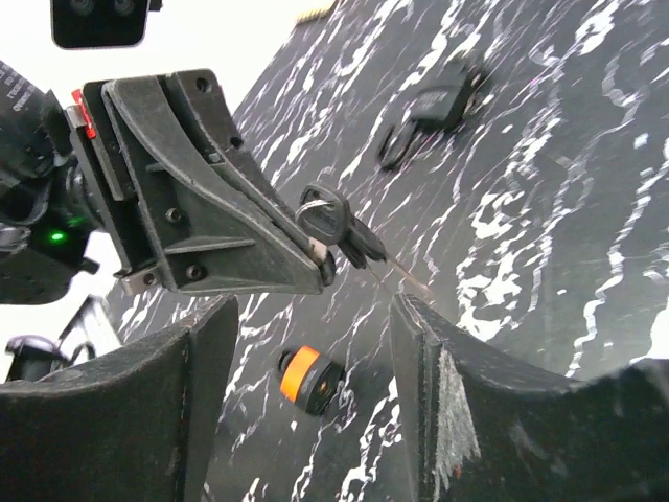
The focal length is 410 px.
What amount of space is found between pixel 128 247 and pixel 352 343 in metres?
0.20

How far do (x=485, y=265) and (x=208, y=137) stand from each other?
0.22m

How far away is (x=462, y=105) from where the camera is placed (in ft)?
1.27

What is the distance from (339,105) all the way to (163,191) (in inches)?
15.75

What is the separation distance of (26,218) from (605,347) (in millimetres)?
351

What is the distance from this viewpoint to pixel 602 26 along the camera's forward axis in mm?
351

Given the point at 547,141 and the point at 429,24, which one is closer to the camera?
the point at 547,141

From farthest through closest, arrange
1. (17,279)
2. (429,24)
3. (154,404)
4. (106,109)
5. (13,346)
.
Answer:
(429,24) → (13,346) → (17,279) → (106,109) → (154,404)

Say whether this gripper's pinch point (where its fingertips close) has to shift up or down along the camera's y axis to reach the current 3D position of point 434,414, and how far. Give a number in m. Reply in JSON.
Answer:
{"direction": "down", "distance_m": 0.020}

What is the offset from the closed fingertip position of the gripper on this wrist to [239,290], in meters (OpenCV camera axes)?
(-0.036, 0.000, 0.042)

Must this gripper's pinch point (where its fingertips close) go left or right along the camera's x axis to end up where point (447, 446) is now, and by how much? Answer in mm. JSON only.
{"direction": "right", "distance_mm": 31}

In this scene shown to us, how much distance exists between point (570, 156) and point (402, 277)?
159 millimetres

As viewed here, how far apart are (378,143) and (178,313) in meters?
0.33

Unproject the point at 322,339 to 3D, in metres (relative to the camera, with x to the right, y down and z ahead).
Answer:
(-0.011, 0.076, 0.370)

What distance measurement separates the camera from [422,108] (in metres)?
0.40

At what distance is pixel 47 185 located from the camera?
0.794 feet

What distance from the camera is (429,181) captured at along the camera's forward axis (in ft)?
1.26

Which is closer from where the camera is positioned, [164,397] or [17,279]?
[164,397]

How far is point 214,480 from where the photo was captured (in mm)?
365

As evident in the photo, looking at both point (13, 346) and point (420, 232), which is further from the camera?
point (13, 346)

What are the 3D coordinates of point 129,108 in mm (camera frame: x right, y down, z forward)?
(-86, -61, 170)

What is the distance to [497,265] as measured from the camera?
304 millimetres

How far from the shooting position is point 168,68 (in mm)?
687

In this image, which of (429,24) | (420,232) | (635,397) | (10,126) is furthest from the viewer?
(429,24)

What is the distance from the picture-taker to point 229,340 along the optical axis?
13.7 cm

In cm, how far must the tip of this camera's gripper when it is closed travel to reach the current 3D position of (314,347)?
23.2

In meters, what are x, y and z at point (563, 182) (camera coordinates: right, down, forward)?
(0.170, -0.054, 0.304)
